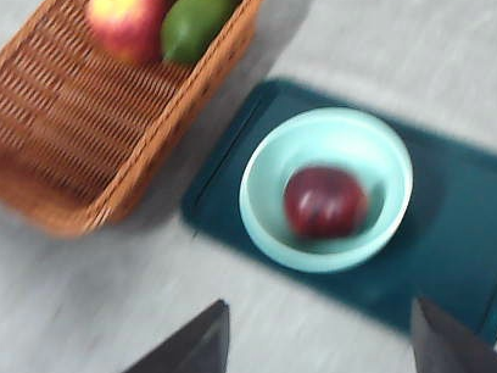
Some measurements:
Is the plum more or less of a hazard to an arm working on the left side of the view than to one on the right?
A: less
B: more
A

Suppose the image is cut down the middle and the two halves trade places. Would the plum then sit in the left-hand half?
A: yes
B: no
A

